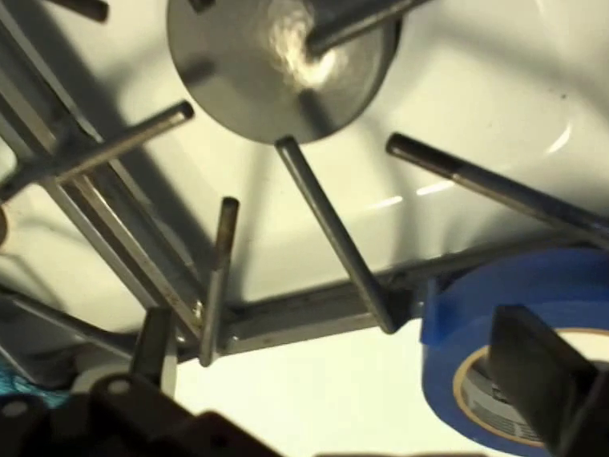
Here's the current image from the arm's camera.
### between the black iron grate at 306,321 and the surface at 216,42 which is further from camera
The black iron grate at 306,321.

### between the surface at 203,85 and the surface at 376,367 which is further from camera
The surface at 376,367.

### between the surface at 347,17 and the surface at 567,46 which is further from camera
The surface at 567,46.

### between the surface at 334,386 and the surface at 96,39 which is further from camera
The surface at 334,386.

